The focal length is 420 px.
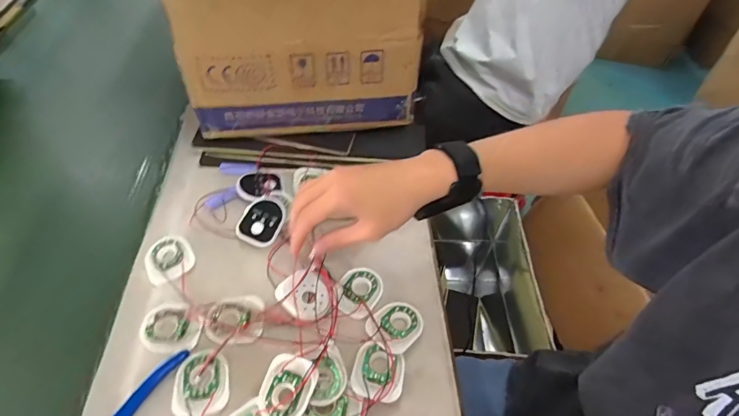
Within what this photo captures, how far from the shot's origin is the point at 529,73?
881mm

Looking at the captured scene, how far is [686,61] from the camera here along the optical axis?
2156 millimetres

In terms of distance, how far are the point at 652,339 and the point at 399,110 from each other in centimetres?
37.2

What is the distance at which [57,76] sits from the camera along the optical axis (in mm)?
1058

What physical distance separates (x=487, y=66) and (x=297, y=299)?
70.5 cm

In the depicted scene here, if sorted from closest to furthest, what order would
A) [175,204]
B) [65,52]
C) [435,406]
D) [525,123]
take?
1. [435,406]
2. [175,204]
3. [525,123]
4. [65,52]

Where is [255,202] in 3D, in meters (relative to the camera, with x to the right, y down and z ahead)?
(-0.138, -0.007, 0.502)

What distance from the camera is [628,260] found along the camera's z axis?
38.4cm

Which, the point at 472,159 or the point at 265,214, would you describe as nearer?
the point at 472,159

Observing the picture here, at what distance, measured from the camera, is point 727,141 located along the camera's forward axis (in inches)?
11.50

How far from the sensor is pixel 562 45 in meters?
0.98

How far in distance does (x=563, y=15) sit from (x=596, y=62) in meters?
1.28

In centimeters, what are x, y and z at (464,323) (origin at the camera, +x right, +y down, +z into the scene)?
(26.1, 31.8, 114.6)

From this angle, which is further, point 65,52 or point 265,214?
point 65,52

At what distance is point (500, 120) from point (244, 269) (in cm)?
71.1

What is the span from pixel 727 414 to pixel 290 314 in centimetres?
35.6

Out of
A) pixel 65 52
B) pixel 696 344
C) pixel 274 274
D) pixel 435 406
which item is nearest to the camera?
pixel 696 344

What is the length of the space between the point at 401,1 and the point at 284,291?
338 millimetres

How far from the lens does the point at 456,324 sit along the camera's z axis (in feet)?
3.72

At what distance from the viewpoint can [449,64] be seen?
991 millimetres

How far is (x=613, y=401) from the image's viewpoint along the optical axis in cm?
38.5

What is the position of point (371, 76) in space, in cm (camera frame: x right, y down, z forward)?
(0.2, -16.0, 50.9)

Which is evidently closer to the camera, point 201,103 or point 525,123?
point 201,103
